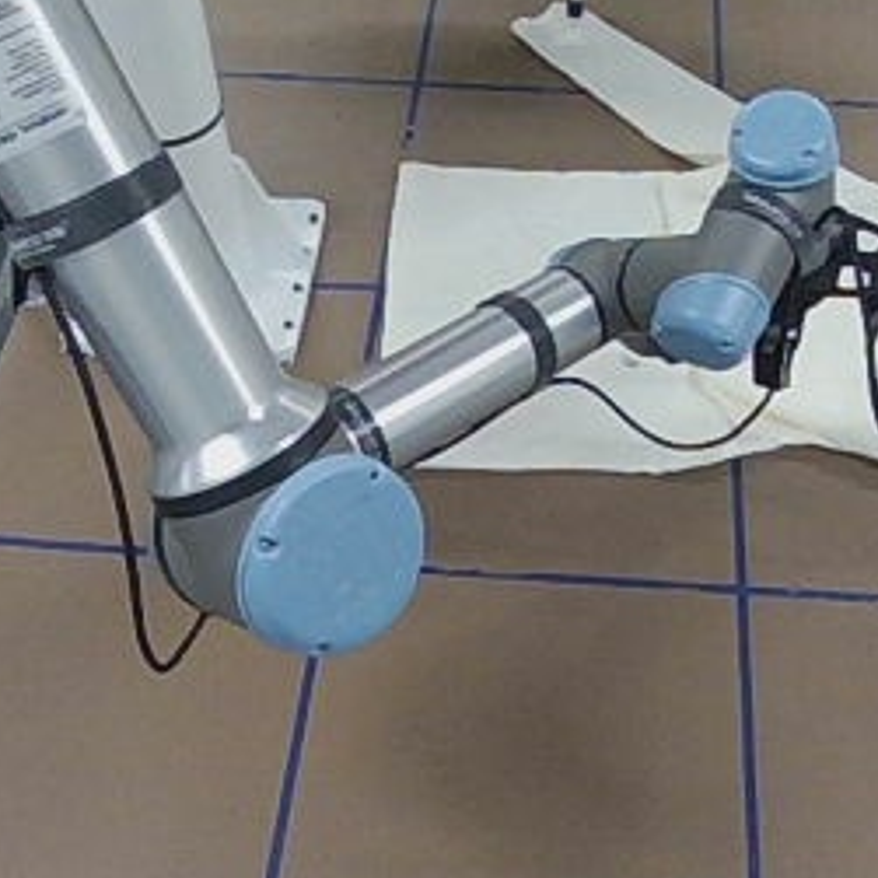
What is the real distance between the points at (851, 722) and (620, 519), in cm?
30.4
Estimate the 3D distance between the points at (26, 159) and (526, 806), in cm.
67.1
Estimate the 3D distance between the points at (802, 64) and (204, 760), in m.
1.27
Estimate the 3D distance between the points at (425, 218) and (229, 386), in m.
0.95
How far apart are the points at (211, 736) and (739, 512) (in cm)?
55.9
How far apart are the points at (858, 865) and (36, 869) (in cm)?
68.4
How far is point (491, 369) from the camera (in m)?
0.95
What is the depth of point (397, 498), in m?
0.73
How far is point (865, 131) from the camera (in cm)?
166.0
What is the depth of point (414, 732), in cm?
114.7
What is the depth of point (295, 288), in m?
1.46
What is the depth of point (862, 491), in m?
1.31
